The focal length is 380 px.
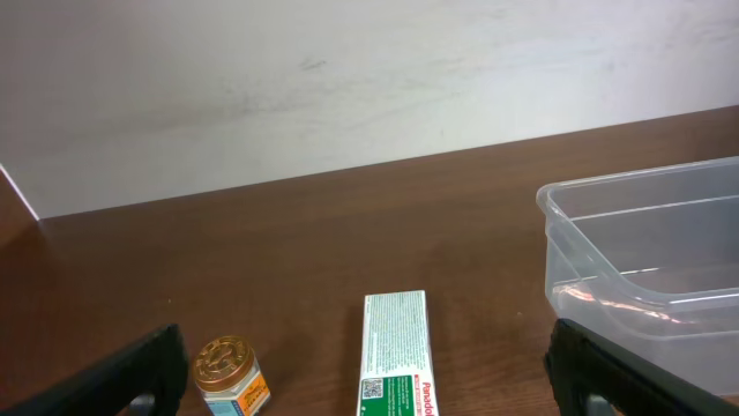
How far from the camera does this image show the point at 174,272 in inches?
17.30

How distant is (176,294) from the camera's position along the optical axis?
0.404m

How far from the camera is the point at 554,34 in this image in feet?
1.804

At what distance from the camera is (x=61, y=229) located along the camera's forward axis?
589 mm

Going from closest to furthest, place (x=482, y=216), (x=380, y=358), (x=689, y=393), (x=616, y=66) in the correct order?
1. (x=689, y=393)
2. (x=380, y=358)
3. (x=482, y=216)
4. (x=616, y=66)

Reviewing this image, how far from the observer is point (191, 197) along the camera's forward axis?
627 mm

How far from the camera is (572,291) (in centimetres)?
26.7

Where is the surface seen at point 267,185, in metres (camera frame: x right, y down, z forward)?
(-0.171, -0.040, 0.620)

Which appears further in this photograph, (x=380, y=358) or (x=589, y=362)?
(x=380, y=358)

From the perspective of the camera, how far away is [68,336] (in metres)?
0.370

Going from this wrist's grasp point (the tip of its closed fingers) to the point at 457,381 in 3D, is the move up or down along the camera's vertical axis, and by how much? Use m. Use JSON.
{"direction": "down", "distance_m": 0.090}

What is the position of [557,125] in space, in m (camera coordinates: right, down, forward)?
(0.310, -0.140, 0.620)

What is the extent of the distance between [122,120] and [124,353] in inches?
24.49

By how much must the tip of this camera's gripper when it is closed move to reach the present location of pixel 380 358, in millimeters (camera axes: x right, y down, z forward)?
(8, 70, 166)

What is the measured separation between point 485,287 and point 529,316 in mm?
47

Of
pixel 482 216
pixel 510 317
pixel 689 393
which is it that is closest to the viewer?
pixel 689 393

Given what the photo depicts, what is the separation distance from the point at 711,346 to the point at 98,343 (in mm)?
476

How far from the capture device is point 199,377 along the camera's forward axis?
0.239 m

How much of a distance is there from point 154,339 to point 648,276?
1.241 feet

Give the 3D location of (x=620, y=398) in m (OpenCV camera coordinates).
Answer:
(0.047, 0.035, 0.069)

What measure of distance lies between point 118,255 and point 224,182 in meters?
0.198

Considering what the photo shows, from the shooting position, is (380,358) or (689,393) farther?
(380,358)

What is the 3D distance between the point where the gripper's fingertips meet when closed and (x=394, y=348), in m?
0.184

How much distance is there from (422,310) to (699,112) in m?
0.659

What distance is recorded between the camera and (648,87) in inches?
23.53

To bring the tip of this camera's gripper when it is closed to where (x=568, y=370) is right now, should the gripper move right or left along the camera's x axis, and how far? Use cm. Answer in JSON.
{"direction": "right", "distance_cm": 4.7}

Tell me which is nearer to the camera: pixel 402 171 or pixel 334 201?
pixel 334 201
